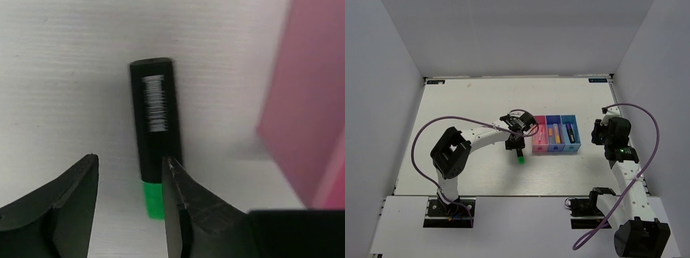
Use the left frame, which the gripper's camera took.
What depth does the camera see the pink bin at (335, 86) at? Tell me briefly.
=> It's about 12.4 cm away.
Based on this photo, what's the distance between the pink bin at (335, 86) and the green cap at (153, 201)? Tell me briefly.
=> Somewhere around 12.2 cm.
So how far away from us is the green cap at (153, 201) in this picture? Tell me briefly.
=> It's 19.8 cm away.
